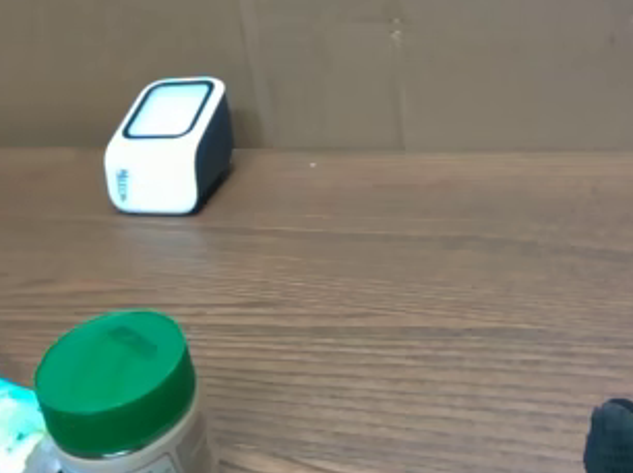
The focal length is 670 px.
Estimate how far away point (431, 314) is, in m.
0.410
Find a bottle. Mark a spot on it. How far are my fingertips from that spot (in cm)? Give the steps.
Where the fingertips would meet: pixel (265, 431), depth ≈ 9.5 cm
Bottle: pixel (114, 376), depth ≈ 27.3 cm
Forward = object depth - fingertip depth = 27.3 - 9.5 = 17.8 cm
Right of the fingertips ≈ -6.2 cm
Down from the fingertips ≈ 4.4 cm
Straight-line distance = sqrt(forward^2 + right^2 + down^2) = sqrt(17.8^2 + (-6.2)^2 + 4.4^2) = 19.4 cm
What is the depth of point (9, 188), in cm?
71.4
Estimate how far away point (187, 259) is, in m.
0.521
